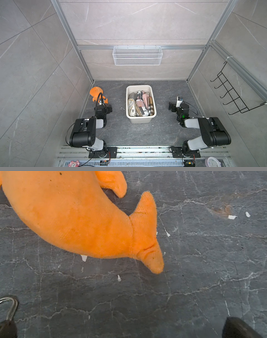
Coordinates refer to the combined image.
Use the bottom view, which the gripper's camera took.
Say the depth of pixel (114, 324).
0.152 metres.
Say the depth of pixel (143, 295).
0.160 metres.
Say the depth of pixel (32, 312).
0.154 metres.
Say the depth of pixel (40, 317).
0.153 metres.
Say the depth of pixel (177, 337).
0.150 metres.
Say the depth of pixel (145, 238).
0.156 metres.
